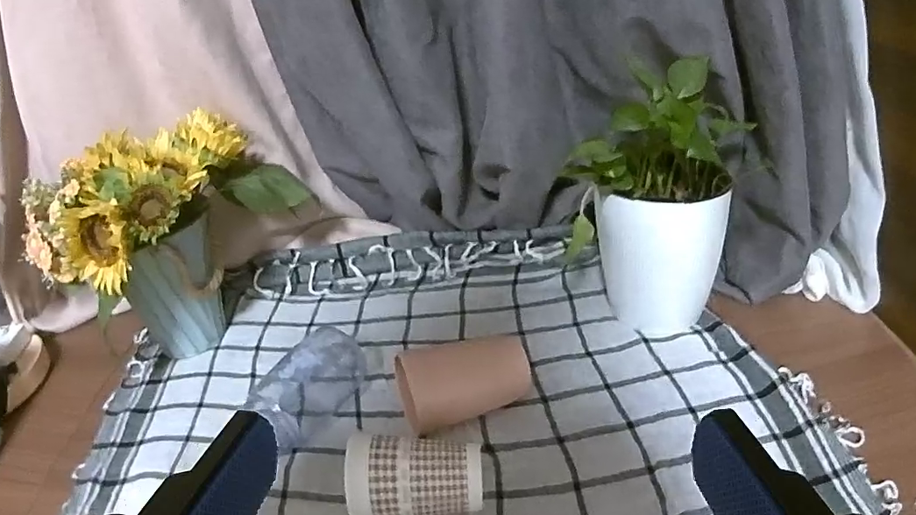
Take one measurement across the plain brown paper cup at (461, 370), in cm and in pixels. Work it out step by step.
True size ≈ 6.9 cm
Endpoints: (457, 341), (470, 420)
Size in the image = √((470 − 457)² + (420 − 341)²) = 80 px
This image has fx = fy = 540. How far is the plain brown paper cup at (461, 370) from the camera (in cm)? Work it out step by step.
Depth = focal length × true size ÷ size in the image = 540 × 6.9 ÷ 80 = 46.6 cm
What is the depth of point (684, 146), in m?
0.45
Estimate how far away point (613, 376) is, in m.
0.50
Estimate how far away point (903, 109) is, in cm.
43.0
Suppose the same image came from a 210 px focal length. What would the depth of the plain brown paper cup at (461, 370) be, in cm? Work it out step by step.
Depth = focal length × true size ÷ size in the image = 210 × 6.9 ÷ 80 = 18.1 cm
